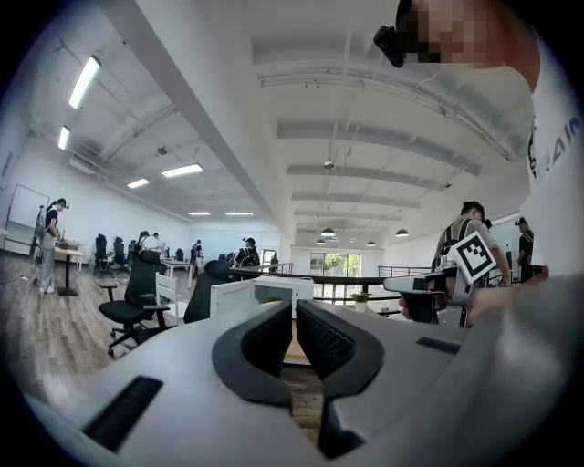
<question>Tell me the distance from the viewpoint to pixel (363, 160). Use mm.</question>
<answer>Somewhere near 3279 mm.</answer>
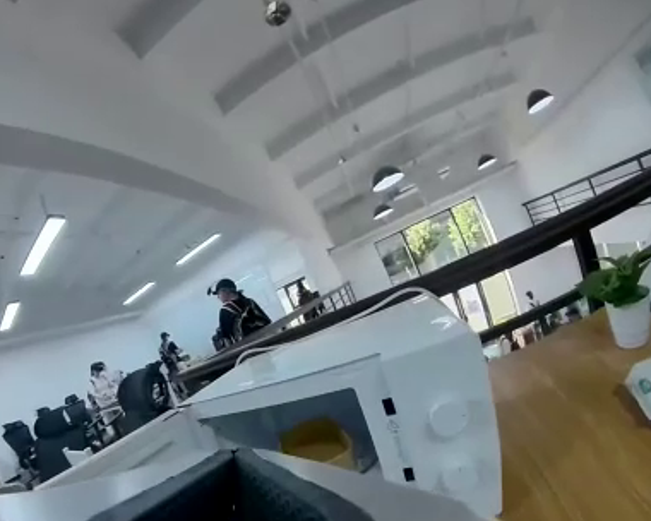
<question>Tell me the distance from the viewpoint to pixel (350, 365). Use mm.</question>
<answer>Somewhere near 295 mm.</answer>
